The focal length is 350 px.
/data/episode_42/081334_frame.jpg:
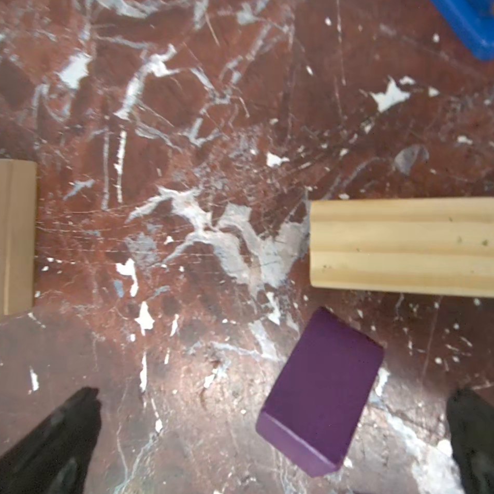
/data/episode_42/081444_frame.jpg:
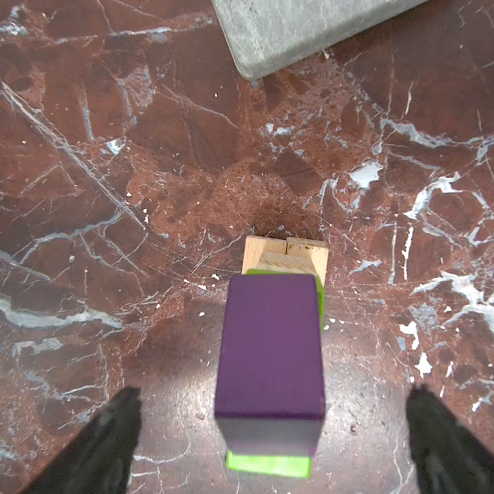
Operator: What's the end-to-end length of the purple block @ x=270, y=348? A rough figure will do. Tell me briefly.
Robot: Lengthwise, the purple block @ x=270, y=348 comes in at around 65 millimetres.
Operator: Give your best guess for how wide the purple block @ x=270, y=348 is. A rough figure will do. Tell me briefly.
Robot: The width of the purple block @ x=270, y=348 is 29 millimetres.
